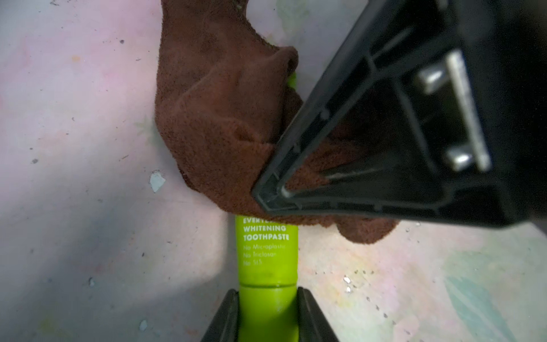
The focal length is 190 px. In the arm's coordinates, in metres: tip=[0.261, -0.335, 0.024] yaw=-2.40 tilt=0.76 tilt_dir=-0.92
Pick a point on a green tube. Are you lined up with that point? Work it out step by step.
Green tube: at (266, 240)
Going straight down, the gripper lands at: (269, 287)
Offset right in the image ~ -0.002 m
Offset up in the image ~ 0.021 m
Image right, in the arm's axes = (cos(yaw), sin(yaw)) = (cos(-2.40), sin(-2.40)) = (-0.737, -0.675)
Image up, in the arm's axes = (-sin(yaw), cos(yaw)) = (0.675, -0.737)
Move = offset right * image right + offset up * image up = -0.002 * (-0.737, -0.675) + 0.021 * (0.675, -0.737) = (0.016, -0.014) m
Goal = tip + move = (0.261, -0.335) + (0.016, -0.014) = (0.277, -0.349) m
Distance to move = sqrt(0.016**2 + (-0.014)**2) = 0.021 m
Lined up (within 0.02 m)? 0.021 >= 0.02, so no
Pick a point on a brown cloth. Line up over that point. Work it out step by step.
Brown cloth: at (226, 102)
Going straight down, the gripper lands at: (269, 287)
Offset right in the image ~ -0.026 m
Offset up in the image ~ 0.097 m
Image right, in the arm's axes = (cos(yaw), sin(yaw)) = (cos(-2.40), sin(-2.40)) = (-0.737, -0.675)
Image up, in the arm's axes = (-sin(yaw), cos(yaw)) = (0.675, -0.737)
Move = offset right * image right + offset up * image up = -0.026 * (-0.737, -0.675) + 0.097 * (0.675, -0.737) = (0.085, -0.054) m
Goal = tip + move = (0.261, -0.335) + (0.085, -0.054) = (0.346, -0.389) m
Distance to move = sqrt(0.085**2 + (-0.054)**2) = 0.101 m
Already lined up (within 0.02 m)? 0.101 >= 0.02, so no
